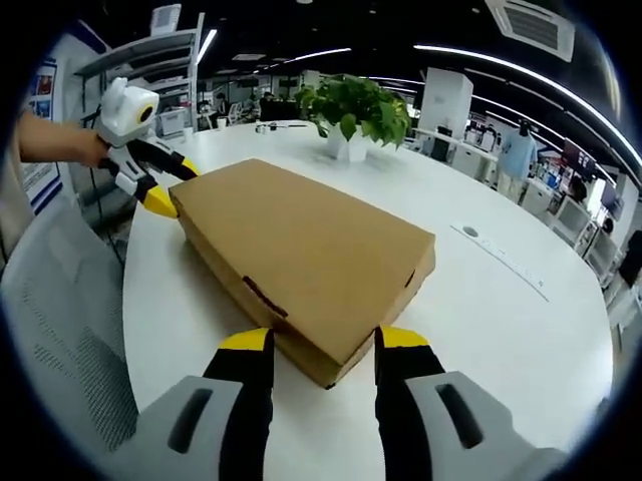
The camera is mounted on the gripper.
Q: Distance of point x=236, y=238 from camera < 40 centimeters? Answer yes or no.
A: yes
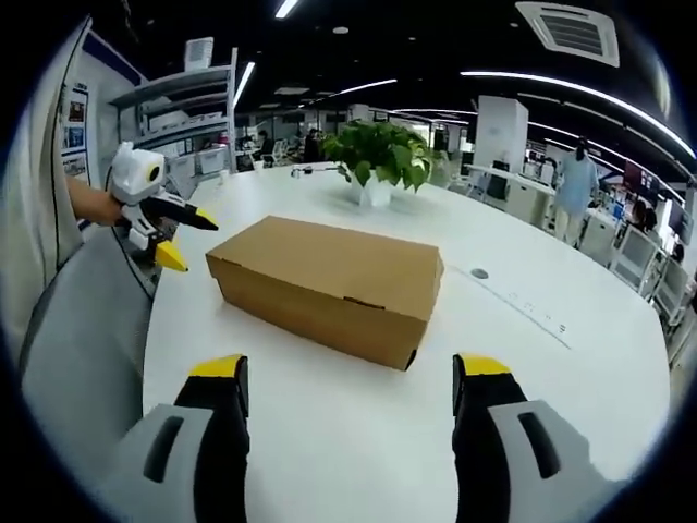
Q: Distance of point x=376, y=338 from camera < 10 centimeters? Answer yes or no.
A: no
